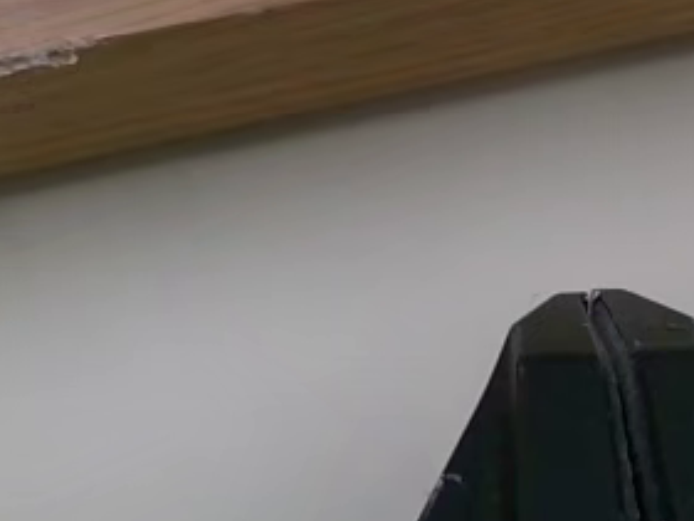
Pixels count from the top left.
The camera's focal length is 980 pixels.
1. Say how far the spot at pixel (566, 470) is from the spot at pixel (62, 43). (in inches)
3 in.
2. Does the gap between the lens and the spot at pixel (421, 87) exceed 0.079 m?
Yes.
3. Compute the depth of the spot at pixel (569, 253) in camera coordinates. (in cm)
12 cm.
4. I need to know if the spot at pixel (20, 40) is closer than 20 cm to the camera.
Yes.
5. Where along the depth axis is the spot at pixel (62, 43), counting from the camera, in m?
0.11 m.
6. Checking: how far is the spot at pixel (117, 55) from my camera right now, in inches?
5 in.
